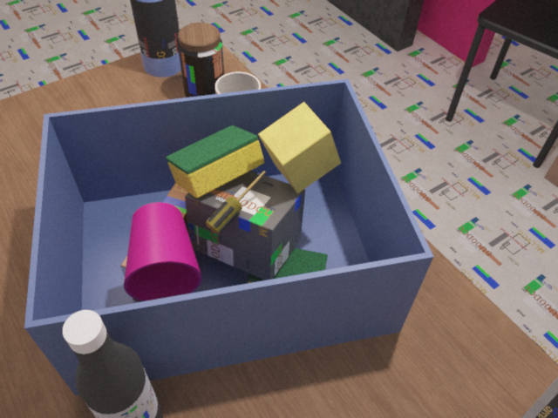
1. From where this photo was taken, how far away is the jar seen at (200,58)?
I'd say 86.9cm.
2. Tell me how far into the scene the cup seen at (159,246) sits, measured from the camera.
Approximately 56.4cm.
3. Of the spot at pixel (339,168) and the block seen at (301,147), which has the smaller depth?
That would be the block seen at (301,147).
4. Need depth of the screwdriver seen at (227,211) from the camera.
61.0cm.
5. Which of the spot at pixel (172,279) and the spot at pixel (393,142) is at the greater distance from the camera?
It's the spot at pixel (393,142).
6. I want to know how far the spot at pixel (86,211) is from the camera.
Estimated at 78.5cm.
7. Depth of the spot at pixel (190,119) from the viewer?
I'd say 71.8cm.
